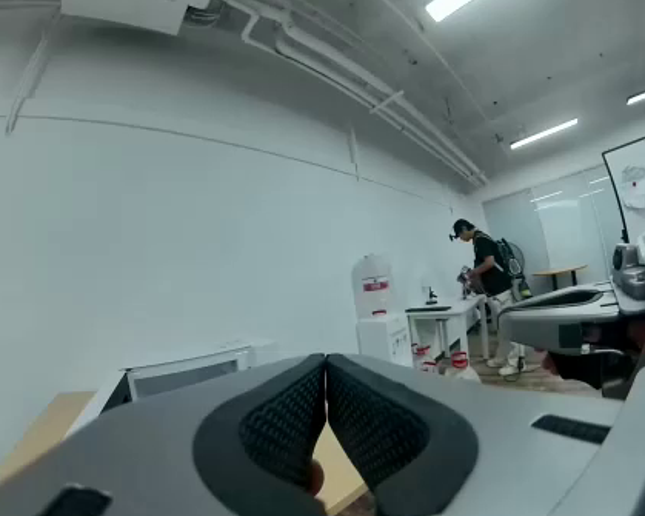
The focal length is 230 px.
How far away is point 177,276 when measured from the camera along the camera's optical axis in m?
1.08

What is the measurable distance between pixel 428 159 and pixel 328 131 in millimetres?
2448

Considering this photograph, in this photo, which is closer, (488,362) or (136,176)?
(136,176)

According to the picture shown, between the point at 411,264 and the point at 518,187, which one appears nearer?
the point at 411,264

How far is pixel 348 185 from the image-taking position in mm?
2084

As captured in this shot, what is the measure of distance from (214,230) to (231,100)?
1.02 metres

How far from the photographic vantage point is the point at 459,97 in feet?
10.08

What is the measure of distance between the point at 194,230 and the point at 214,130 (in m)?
0.71

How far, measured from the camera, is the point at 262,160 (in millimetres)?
1527

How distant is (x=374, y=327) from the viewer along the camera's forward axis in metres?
1.68

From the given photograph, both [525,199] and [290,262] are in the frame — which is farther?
[525,199]

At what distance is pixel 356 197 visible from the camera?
2.13 m

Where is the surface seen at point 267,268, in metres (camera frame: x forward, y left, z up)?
(1.418, 0.343, -0.069)

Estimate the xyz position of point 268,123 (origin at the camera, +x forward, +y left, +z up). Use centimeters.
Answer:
(161.7, 42.1, 104.2)

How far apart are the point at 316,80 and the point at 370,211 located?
5.104 feet

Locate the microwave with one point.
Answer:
(187, 375)

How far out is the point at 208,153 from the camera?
127.4cm

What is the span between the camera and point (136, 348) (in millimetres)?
892
